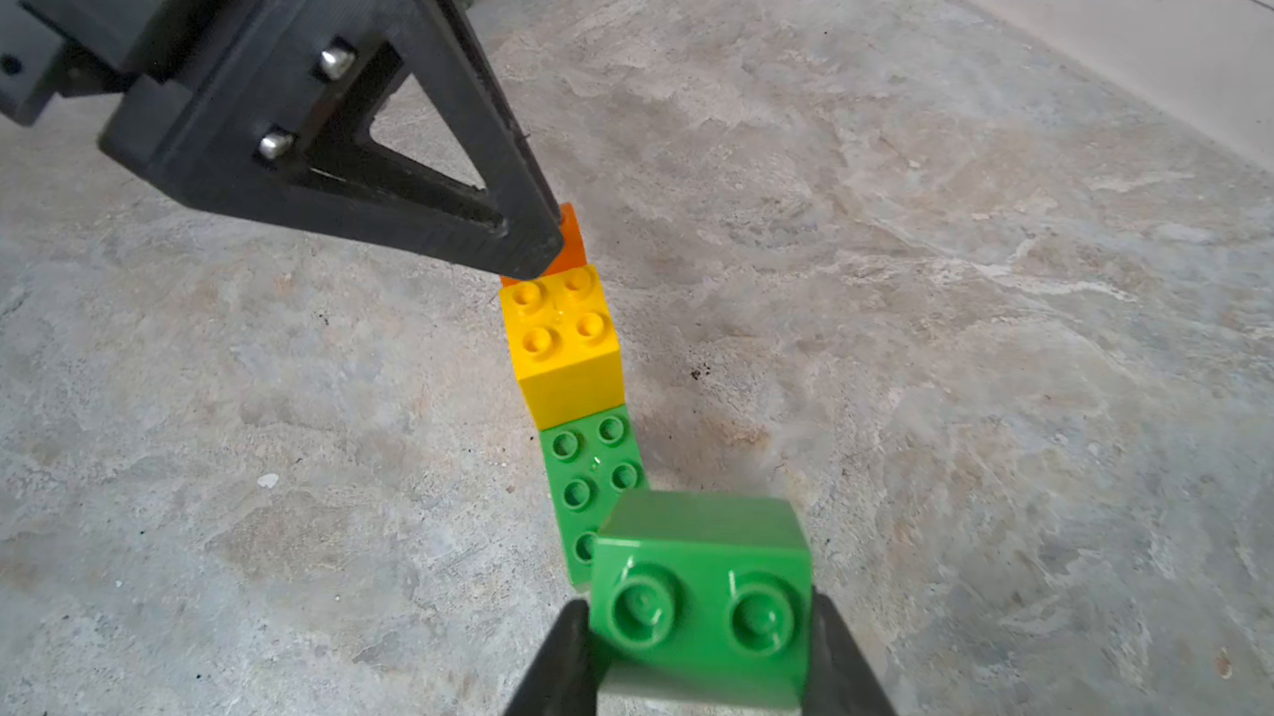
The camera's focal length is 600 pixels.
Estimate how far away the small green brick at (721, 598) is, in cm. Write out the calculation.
Physical span ≈ 3.3 cm
Edge pixels: (591, 588), (810, 605)
Span in the image = √((810 − 591)² + (605 − 588)²) = 220 px
Distance from the camera = focal length × physical span ÷ span in the image = 600 × 3.3 ÷ 220 = 9.0 cm
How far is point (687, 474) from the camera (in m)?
0.305
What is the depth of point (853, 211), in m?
0.399
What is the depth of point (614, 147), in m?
0.423
